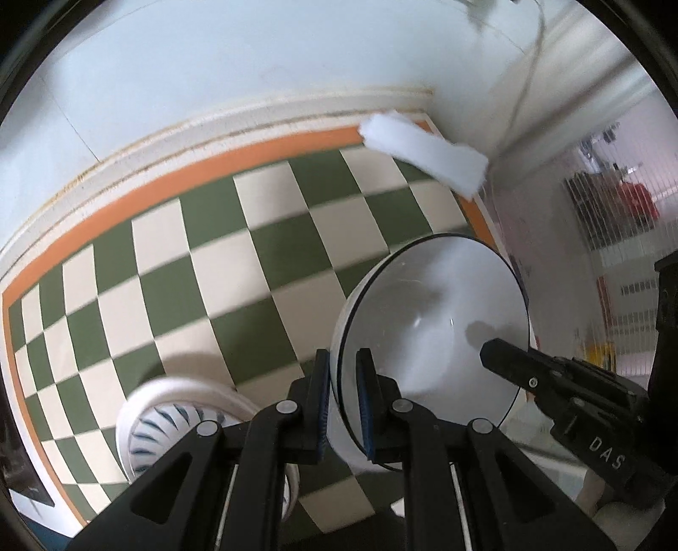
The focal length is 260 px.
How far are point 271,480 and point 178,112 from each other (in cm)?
38.3

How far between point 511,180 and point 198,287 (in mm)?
538

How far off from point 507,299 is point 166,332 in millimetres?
322

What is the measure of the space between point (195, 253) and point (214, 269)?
1.29 inches

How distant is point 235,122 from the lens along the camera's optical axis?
28.8 centimetres

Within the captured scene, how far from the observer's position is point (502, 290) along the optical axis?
12.9cm

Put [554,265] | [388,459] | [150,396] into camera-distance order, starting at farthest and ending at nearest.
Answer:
[554,265] > [150,396] > [388,459]

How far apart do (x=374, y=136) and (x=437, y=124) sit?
7.06 inches

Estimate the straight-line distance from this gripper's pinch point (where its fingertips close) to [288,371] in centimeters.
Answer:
16.3

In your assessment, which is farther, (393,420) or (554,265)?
(554,265)

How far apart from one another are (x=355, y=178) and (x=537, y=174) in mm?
342

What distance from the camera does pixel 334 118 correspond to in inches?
13.54

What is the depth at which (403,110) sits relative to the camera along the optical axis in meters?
0.379

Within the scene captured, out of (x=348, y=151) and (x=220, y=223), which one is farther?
(x=348, y=151)

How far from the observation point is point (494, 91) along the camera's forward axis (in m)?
0.275

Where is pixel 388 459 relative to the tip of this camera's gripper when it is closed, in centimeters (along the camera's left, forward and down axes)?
(-1.4, -6.8, 1.5)

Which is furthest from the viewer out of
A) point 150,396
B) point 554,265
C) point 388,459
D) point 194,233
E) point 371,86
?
point 554,265

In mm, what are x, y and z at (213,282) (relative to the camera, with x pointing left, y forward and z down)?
(144, 269, -5)

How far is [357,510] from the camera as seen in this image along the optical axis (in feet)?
0.823

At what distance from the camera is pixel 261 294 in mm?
279

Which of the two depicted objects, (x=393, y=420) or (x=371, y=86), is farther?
(x=371, y=86)

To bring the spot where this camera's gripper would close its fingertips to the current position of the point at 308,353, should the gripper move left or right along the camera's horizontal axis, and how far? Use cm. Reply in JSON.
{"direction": "left", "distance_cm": 3.6}

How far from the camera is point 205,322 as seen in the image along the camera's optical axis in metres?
0.260

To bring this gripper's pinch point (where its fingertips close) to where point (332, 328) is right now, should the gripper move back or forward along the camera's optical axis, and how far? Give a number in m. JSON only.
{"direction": "forward", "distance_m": 0.158}

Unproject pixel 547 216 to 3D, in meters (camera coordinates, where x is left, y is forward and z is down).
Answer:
(-0.426, 0.398, -0.144)

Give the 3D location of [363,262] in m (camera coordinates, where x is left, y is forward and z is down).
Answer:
(-0.027, 0.310, -0.028)

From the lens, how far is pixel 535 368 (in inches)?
3.90
